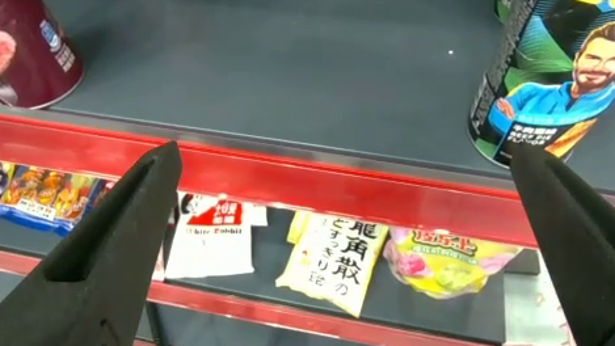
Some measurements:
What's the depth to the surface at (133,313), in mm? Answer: 95
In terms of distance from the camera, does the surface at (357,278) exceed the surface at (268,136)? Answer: yes
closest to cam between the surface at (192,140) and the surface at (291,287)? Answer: surface at (192,140)
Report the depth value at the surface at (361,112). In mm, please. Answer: 290
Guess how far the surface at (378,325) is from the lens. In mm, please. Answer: 626
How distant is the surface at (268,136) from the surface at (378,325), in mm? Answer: 442
